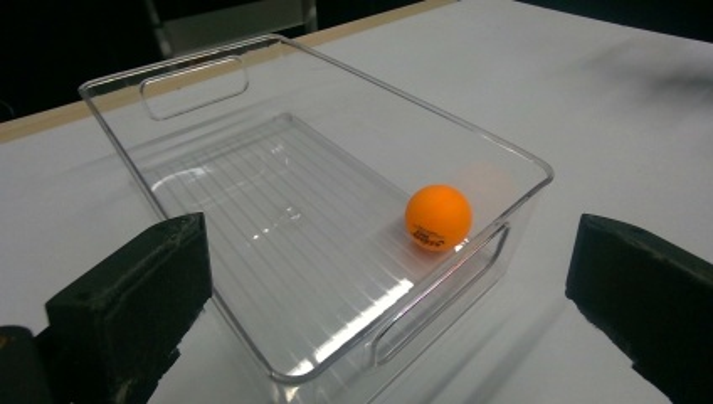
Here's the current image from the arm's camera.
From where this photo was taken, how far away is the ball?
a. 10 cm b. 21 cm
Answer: b
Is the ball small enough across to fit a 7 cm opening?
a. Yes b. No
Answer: a
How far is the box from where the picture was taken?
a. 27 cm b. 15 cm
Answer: a
